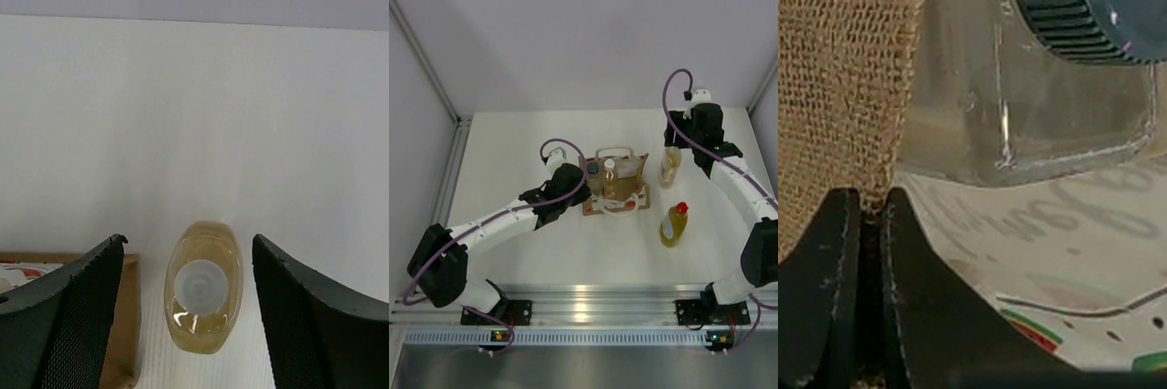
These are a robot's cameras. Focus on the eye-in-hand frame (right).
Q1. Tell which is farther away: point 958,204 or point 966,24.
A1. point 958,204

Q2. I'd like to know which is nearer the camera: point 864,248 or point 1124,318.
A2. point 864,248

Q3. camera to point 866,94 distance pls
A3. 12.5 cm

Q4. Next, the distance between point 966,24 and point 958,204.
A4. 13.2 cm

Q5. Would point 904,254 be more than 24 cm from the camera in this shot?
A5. no

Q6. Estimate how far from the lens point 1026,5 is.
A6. 12.0 cm

